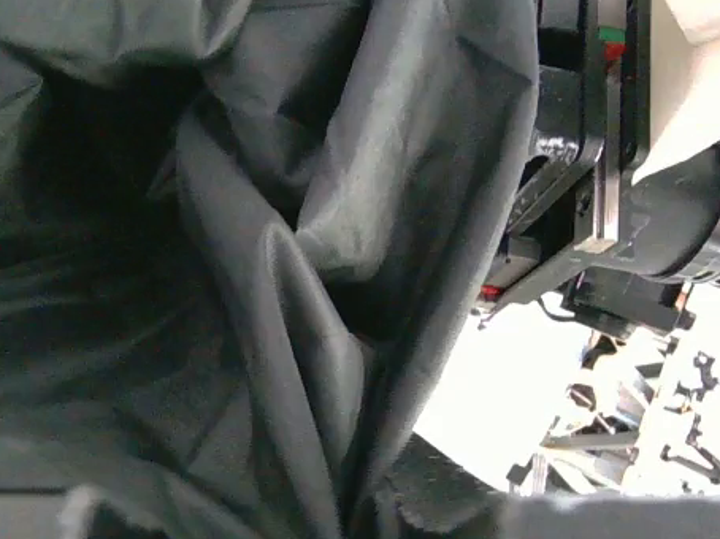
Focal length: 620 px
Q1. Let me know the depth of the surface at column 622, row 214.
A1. About 16.9 centimetres.

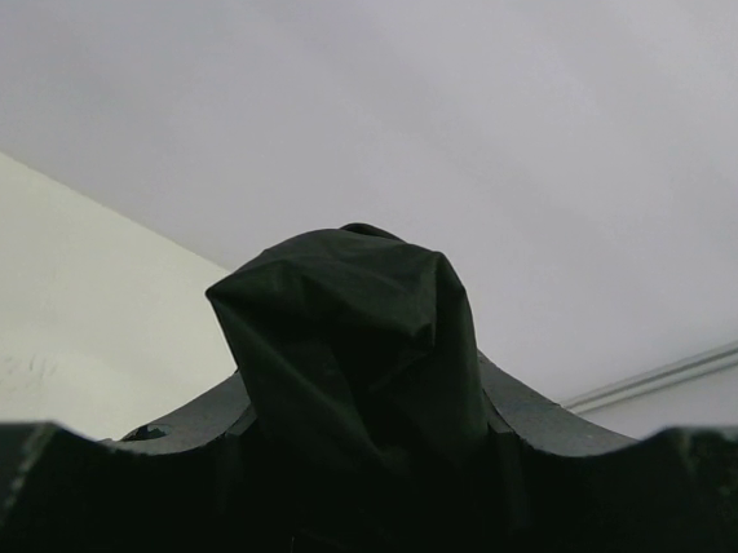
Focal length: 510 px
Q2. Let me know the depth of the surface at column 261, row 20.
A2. About 46.0 centimetres.

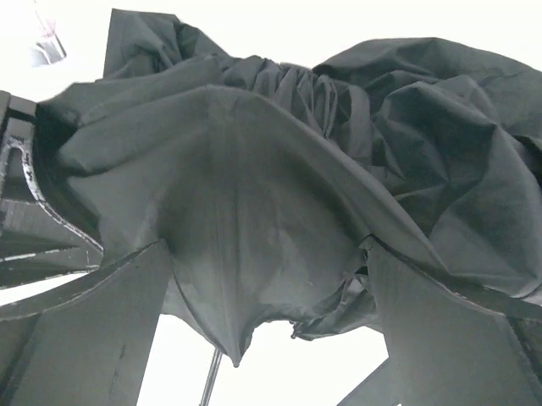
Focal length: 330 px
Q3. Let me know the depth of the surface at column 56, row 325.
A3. About 7.1 centimetres.

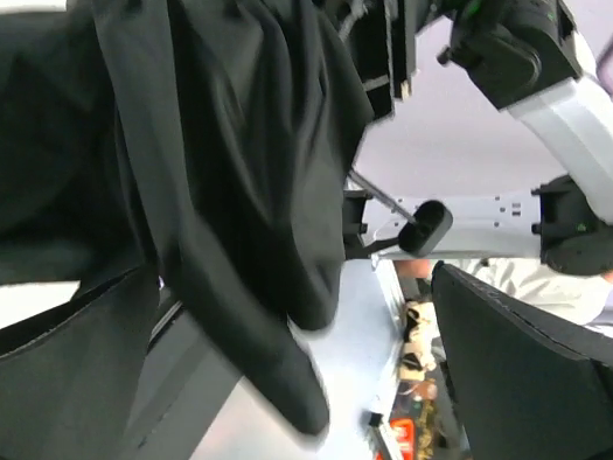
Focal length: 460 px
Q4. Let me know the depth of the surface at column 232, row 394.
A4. About 56.2 centimetres.

